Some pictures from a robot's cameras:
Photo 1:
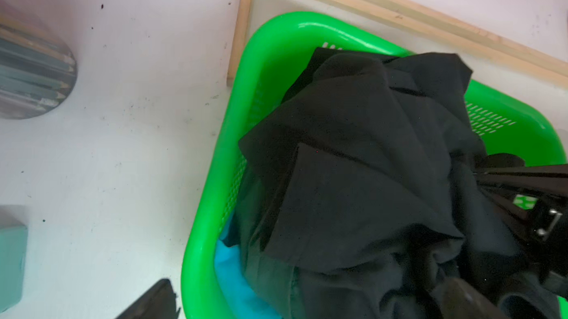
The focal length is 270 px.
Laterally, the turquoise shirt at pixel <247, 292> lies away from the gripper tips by 1.6 inches to the left.
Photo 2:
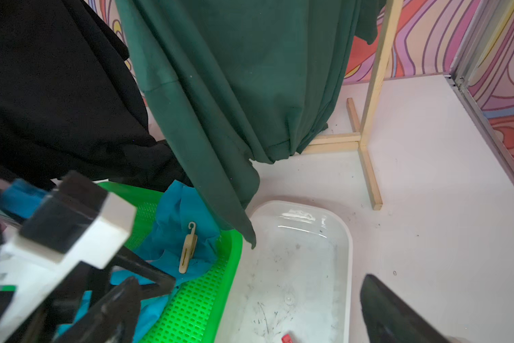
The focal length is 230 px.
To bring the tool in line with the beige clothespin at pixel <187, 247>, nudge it left.
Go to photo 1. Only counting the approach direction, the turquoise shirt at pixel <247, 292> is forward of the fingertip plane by 2.5 inches.
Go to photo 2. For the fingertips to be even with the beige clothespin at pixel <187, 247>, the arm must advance 8.4 inches.
